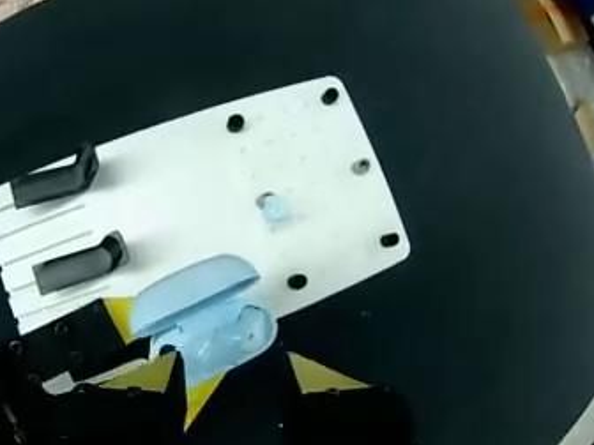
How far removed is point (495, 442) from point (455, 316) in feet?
0.576

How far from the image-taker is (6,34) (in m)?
0.226

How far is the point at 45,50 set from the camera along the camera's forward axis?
23.6 cm

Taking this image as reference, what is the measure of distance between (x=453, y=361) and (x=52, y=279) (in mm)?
330

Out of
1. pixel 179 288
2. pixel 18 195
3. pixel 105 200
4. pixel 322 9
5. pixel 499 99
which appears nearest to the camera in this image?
pixel 179 288

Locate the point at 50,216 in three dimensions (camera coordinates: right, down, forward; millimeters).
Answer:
(-170, -4, 219)

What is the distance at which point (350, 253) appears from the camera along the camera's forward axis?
27.8 cm

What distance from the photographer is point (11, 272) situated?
0.206 m

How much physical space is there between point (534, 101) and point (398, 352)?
35.0cm

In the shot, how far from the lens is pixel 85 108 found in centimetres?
24.1

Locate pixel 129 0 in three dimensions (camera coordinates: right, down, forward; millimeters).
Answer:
(-139, -198, 262)

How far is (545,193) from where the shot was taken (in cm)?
36.9

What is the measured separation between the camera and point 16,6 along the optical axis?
1.246 ft

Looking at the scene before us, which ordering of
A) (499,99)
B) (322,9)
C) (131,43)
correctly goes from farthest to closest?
(499,99) > (322,9) > (131,43)

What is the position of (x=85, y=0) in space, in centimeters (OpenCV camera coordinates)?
(-18.0, -20.2, 25.1)

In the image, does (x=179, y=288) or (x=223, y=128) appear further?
(x=223, y=128)

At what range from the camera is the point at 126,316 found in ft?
0.407

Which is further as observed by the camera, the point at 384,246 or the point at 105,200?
the point at 384,246

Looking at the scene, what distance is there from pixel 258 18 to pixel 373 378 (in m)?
0.320

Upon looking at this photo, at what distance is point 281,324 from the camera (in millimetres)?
264

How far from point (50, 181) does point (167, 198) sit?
8.2cm

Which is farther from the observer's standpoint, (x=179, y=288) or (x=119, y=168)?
(x=119, y=168)

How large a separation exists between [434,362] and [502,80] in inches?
12.60
